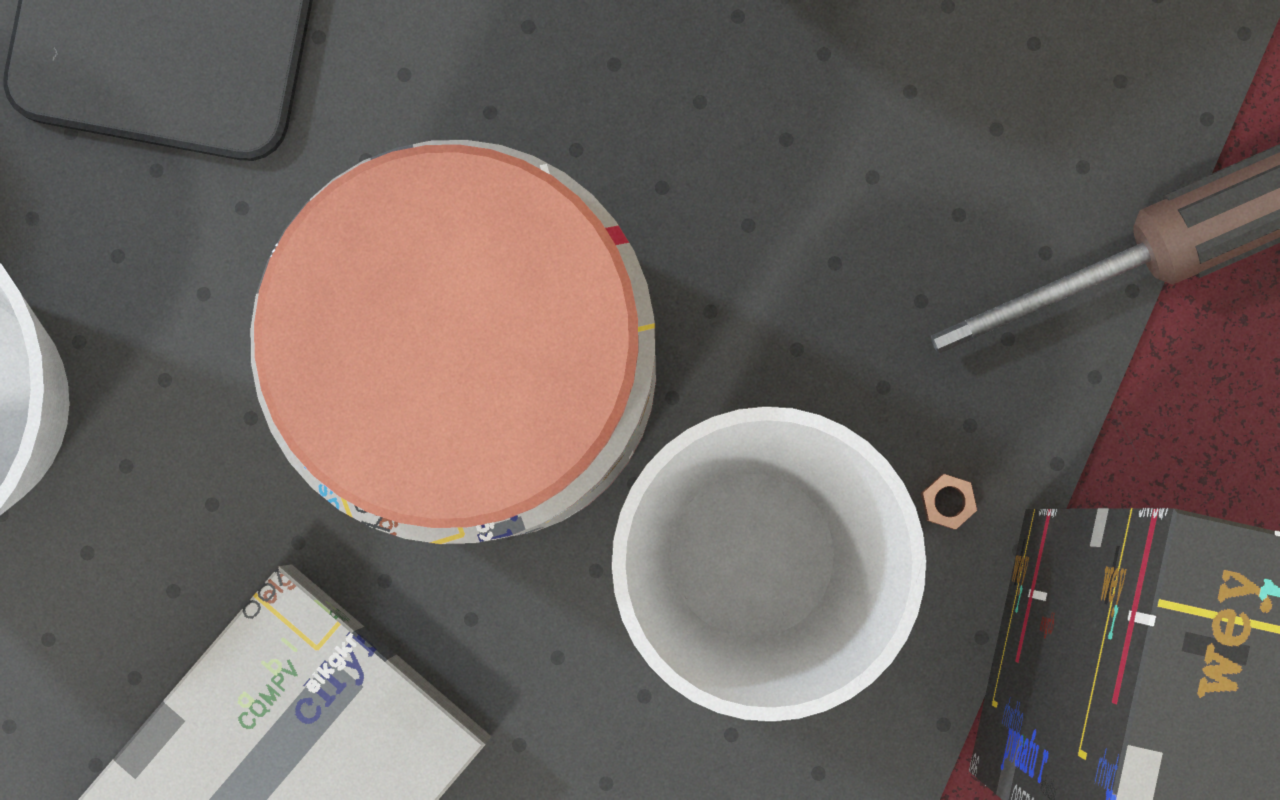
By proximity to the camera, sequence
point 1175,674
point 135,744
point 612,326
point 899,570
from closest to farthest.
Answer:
point 1175,674, point 612,326, point 899,570, point 135,744

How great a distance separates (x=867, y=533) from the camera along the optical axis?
24.82 inches

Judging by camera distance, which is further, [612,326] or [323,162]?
[323,162]

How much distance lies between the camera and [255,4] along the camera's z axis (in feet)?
2.25

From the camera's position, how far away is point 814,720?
27.02 inches

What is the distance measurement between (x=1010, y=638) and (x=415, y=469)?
0.19 meters

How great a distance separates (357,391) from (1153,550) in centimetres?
16.8

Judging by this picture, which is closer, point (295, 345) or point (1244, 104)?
point (295, 345)

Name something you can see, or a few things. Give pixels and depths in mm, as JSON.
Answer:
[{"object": "nut", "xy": [965, 495], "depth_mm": 682}]

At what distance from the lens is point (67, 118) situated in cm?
68.6

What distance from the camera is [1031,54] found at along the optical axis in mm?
693

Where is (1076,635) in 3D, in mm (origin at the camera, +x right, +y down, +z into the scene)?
(95, 51, 565)

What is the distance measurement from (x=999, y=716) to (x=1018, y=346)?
102mm

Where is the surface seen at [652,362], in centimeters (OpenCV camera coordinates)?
(0.3, -0.8, 56.6)

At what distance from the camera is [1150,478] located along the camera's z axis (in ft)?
2.26

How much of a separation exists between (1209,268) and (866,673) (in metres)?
0.17

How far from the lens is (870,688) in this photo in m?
0.69

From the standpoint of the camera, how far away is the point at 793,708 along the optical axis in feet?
1.90
